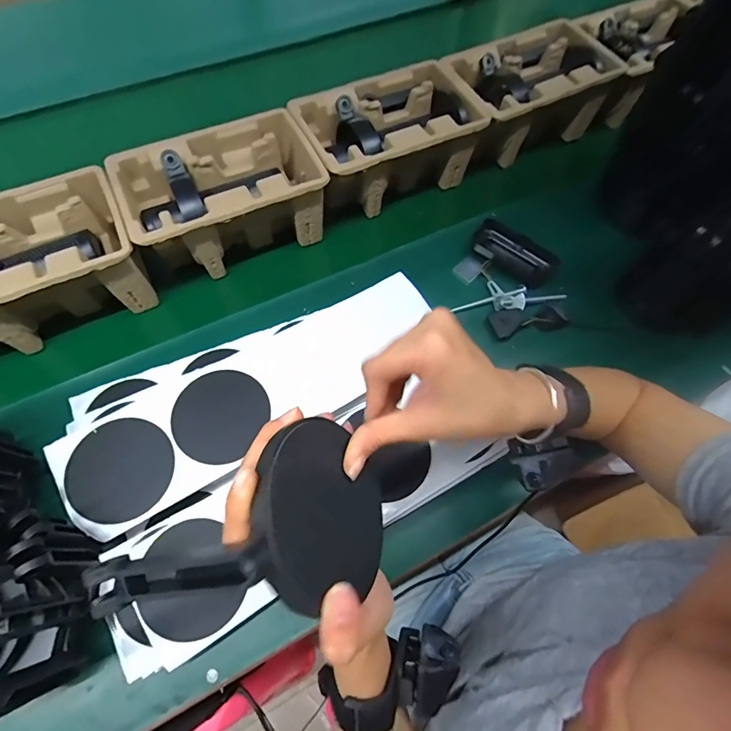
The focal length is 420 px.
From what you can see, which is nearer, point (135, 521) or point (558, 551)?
point (135, 521)

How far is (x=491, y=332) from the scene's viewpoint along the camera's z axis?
1.656 ft

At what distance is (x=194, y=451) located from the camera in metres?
0.40

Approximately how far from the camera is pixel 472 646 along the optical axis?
0.40 metres

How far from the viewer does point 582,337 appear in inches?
20.44

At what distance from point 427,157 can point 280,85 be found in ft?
3.20

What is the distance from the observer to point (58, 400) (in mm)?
464

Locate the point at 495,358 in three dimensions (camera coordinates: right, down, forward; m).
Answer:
(0.157, -0.009, 0.506)

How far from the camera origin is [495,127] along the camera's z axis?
558 millimetres

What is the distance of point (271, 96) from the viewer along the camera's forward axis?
4.423ft

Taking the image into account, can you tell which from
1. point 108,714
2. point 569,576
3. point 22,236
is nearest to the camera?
point 569,576

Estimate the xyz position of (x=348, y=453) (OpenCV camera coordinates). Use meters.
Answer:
(-0.010, 0.052, 0.246)

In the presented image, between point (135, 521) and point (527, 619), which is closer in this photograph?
point (527, 619)

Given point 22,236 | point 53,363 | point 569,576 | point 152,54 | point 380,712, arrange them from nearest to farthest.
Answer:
point 380,712, point 569,576, point 22,236, point 53,363, point 152,54

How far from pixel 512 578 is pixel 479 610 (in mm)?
66

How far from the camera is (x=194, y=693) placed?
1.182 feet

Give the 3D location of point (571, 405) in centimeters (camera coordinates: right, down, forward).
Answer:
(15.6, 3.1, 31.7)

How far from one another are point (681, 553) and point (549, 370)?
5.68 inches

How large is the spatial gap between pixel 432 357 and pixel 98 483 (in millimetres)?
343

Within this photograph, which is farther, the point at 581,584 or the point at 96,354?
the point at 96,354

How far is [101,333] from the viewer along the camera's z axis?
536mm

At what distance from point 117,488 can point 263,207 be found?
322 millimetres

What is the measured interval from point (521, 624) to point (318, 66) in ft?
4.62
